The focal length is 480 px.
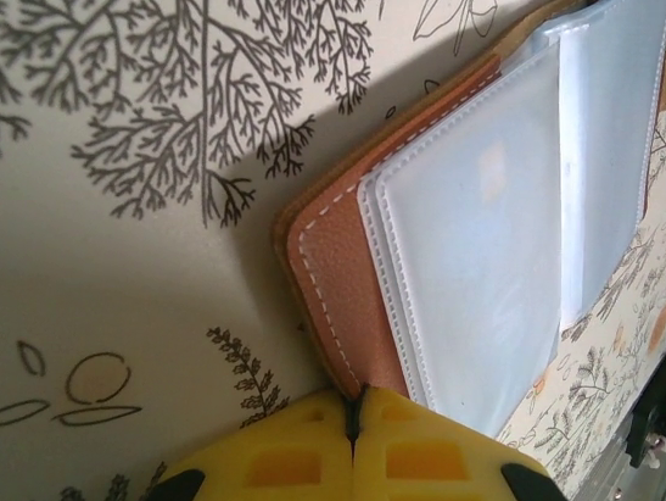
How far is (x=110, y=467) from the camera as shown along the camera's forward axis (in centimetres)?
6.5

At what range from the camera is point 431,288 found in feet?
0.290

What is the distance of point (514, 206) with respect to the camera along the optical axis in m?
0.102

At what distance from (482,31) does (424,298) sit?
2.15 inches

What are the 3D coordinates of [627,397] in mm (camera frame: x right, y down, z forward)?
(197, 98, 312)

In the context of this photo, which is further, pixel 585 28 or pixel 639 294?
pixel 639 294

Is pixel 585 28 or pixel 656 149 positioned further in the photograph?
pixel 656 149

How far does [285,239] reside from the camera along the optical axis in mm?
65

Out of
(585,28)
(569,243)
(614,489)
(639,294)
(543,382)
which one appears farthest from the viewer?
(614,489)

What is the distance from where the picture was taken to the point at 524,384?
0.135m

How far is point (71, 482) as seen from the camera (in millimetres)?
62

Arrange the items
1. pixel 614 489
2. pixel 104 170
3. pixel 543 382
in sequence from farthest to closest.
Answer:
pixel 614 489
pixel 543 382
pixel 104 170

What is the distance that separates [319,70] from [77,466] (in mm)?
63

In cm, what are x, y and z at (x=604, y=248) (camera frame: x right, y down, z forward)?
(9.2, -0.1, 15.7)

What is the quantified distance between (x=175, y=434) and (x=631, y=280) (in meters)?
0.234

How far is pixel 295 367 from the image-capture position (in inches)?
3.30

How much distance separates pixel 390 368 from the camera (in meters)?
0.089

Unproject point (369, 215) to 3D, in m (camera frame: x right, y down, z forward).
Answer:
(0.006, -0.005, 0.073)

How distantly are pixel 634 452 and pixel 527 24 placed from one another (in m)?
0.391

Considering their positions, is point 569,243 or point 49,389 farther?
point 569,243

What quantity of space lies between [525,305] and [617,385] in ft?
0.690

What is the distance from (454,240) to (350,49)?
0.129 ft

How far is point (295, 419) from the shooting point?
0.078 m
